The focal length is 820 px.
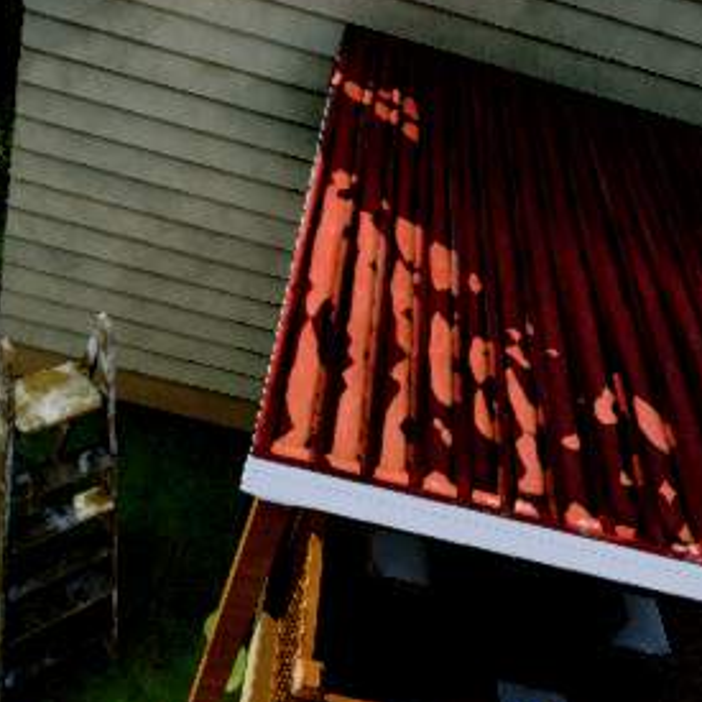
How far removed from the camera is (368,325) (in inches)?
125

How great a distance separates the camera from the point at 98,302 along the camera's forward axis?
6327 millimetres

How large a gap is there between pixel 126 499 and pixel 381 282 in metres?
3.71

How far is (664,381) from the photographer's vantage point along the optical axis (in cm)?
343

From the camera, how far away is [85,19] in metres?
4.90

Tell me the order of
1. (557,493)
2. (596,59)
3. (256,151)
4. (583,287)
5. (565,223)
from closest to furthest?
(557,493), (583,287), (565,223), (596,59), (256,151)

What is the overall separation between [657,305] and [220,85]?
3.06 metres

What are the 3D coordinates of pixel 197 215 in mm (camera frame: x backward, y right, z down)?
(-5789, -1100, -1012)

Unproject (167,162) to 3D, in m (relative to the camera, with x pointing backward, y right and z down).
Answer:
(-5.53, -1.28, -1.35)

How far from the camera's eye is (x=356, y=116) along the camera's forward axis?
4172 millimetres

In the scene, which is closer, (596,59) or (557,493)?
(557,493)

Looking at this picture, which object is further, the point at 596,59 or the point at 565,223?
the point at 596,59

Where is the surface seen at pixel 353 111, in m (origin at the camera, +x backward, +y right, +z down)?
(-4.20, 0.01, -1.30)

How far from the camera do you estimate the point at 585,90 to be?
5.04 m

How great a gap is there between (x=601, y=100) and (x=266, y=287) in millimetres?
2738

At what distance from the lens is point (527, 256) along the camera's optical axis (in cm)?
371

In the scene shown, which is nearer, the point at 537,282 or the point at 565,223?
the point at 537,282

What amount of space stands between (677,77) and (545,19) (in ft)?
3.12

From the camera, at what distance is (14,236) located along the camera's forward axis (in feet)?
19.7

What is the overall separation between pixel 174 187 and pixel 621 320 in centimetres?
333

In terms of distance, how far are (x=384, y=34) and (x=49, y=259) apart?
3033mm

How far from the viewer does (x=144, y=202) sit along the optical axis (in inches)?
226

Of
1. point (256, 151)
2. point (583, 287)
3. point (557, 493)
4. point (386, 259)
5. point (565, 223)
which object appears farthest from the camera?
point (256, 151)
